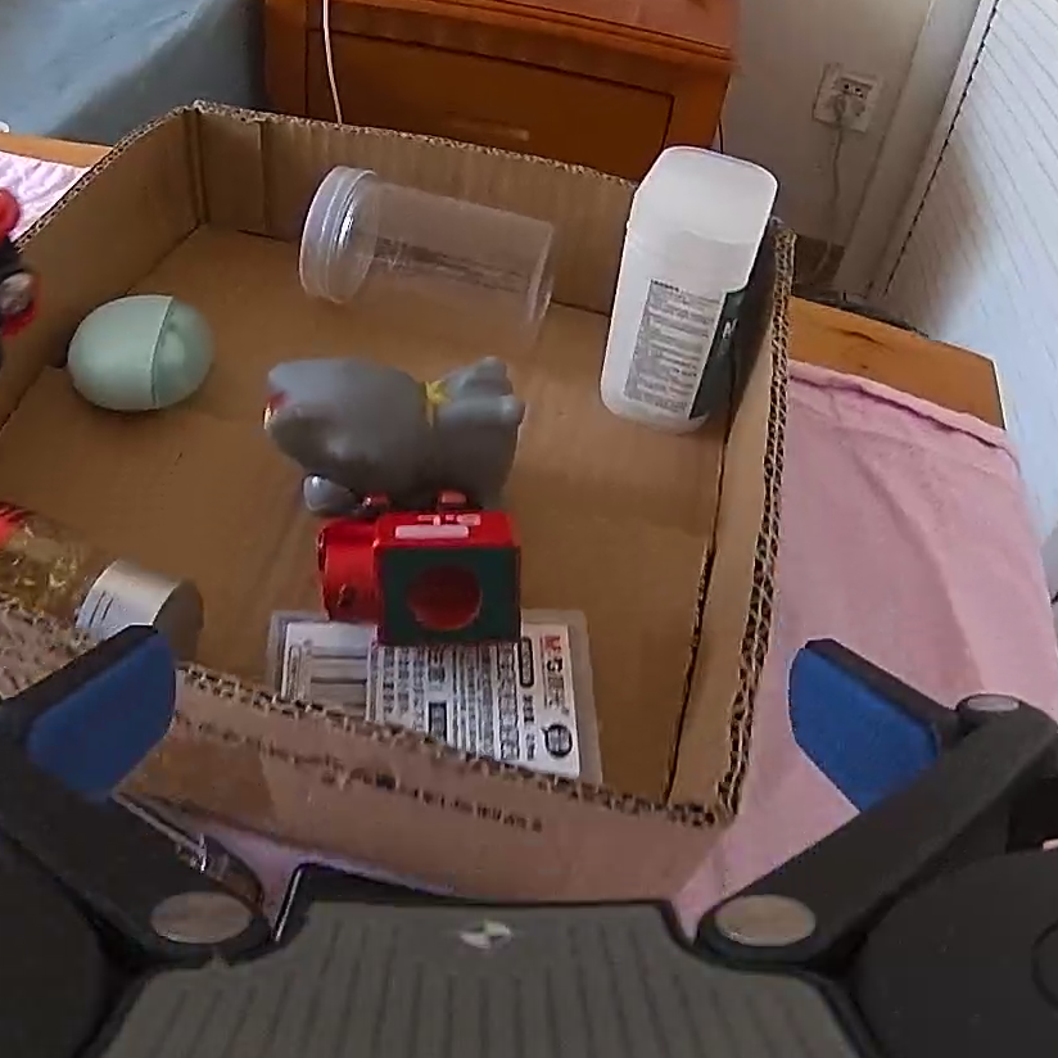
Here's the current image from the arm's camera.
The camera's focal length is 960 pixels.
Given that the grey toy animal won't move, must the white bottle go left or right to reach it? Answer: Left.
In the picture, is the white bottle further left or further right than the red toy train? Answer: Right.
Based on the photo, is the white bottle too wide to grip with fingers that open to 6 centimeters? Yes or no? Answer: No.
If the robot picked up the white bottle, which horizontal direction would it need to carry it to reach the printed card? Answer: Left.
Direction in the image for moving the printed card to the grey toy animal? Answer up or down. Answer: Up.
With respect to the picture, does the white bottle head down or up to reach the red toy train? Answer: Down.
